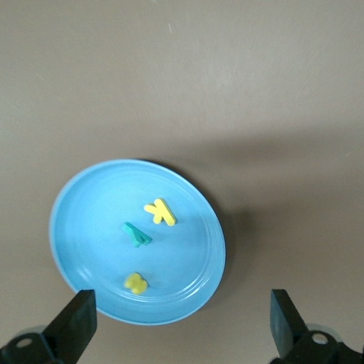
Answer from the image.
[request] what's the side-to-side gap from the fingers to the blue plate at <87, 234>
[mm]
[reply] My estimate is 125 millimeters left.
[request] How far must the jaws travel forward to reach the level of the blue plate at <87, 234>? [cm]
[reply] Around 17.9 centimeters forward.
